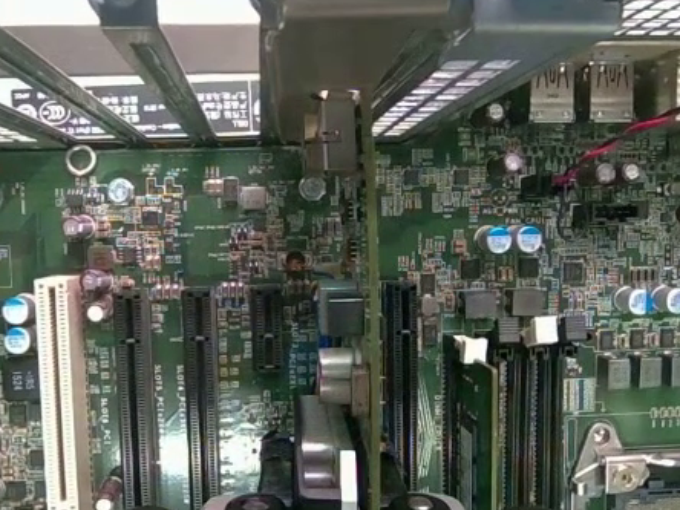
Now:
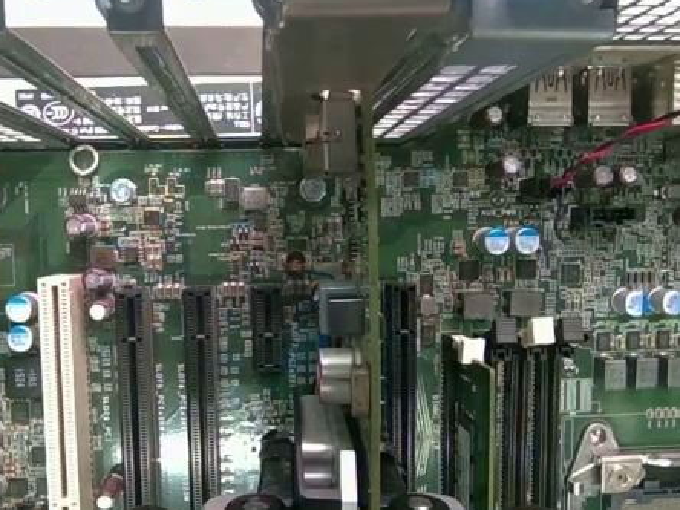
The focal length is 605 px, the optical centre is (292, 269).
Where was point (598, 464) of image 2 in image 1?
[602, 464]
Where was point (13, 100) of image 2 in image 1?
[8, 100]
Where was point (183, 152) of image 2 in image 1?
[180, 151]
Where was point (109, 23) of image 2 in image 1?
[102, 19]
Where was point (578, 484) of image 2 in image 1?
[581, 484]
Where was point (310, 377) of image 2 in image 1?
[310, 378]
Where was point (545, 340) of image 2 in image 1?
[548, 340]
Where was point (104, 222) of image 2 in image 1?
[102, 223]
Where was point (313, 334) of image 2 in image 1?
[313, 335]
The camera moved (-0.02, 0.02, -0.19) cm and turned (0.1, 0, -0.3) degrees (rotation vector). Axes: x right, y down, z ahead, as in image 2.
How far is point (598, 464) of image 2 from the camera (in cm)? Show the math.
Match in image 1: (602, 464)
Lens distortion: small
Without the rotation = (602, 464) rotated by (-0.1, 0, 0.3) degrees = (601, 467)
Parallax in x = 601 - 598 = 3 px, too small to triangulate
Depth by eye ≈ 19.7 cm
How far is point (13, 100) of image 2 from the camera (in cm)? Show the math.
Match in image 1: (8, 100)
Lens distortion: small
Without the rotation = (8, 100) rotated by (-0.1, 0, 0.3) degrees = (9, 100)
Parallax in x = 9 - 13 = -4 px, too small to triangulate
Depth by eye ≈ 12.8 cm
